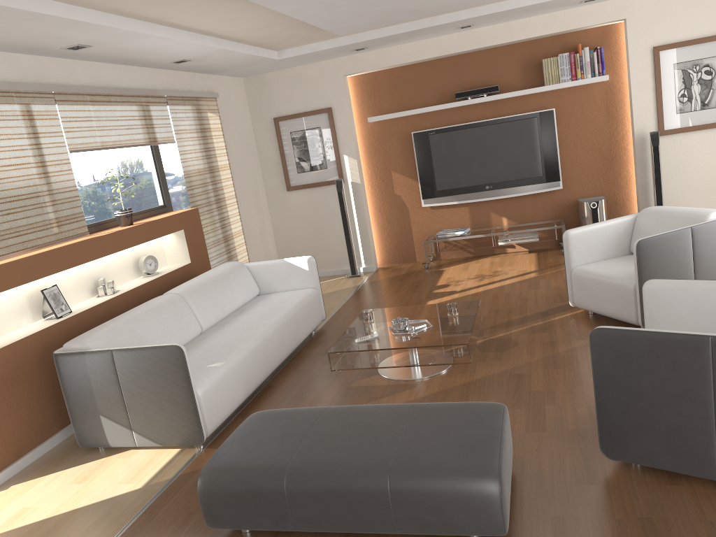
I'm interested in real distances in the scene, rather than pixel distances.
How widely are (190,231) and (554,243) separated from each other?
407cm

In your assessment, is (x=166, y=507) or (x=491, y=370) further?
(x=491, y=370)

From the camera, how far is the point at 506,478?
7.90 ft

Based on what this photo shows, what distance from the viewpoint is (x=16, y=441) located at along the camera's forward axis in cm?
372

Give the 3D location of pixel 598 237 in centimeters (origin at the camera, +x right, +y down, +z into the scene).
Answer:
(185, -24, 475)

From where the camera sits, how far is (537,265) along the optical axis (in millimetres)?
6484

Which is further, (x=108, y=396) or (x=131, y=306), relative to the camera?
(x=131, y=306)

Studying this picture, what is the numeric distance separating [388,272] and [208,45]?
132 inches

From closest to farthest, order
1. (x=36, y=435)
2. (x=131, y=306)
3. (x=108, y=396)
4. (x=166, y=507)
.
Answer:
(x=166, y=507), (x=108, y=396), (x=36, y=435), (x=131, y=306)

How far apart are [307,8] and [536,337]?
2815mm

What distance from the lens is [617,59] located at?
6534 millimetres

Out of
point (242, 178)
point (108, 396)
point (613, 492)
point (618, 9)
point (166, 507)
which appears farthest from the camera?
point (242, 178)

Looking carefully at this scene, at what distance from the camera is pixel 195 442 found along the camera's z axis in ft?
11.5

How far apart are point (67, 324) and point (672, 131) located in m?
5.87

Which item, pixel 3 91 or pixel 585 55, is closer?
pixel 3 91

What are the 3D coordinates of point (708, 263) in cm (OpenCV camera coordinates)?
(238, -3, 422)

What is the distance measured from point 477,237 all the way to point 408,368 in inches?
120

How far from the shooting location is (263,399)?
4.16 meters

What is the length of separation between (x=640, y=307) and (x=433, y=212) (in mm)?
3614

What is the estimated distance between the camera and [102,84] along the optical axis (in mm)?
4950

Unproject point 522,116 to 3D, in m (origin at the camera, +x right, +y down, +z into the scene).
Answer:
(1.81, -1.67, 6.83)

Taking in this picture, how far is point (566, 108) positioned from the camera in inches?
267

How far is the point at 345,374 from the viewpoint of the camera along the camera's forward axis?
436 centimetres
